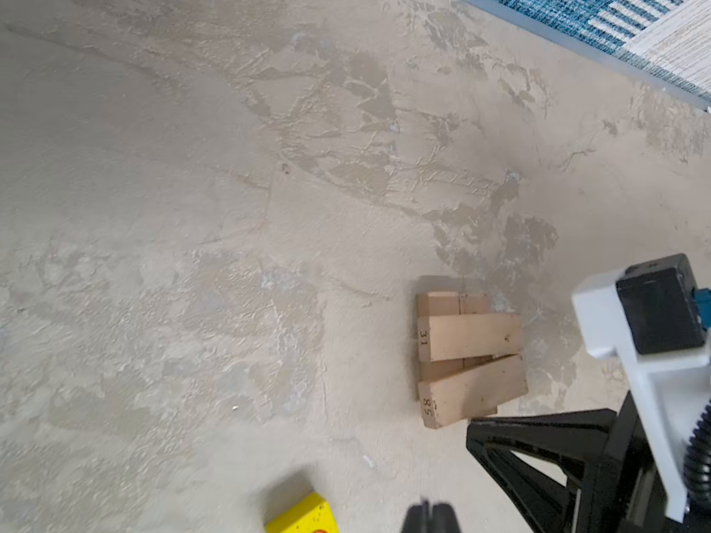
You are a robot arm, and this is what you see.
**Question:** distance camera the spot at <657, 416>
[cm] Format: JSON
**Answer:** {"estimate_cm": 16.3}

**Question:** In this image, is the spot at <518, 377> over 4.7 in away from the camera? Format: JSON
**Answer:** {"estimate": true}

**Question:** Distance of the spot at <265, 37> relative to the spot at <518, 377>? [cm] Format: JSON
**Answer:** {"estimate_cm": 26.0}

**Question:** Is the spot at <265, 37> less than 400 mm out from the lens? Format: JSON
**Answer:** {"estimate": true}

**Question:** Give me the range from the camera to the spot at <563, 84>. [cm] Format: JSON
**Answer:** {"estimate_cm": 39.2}

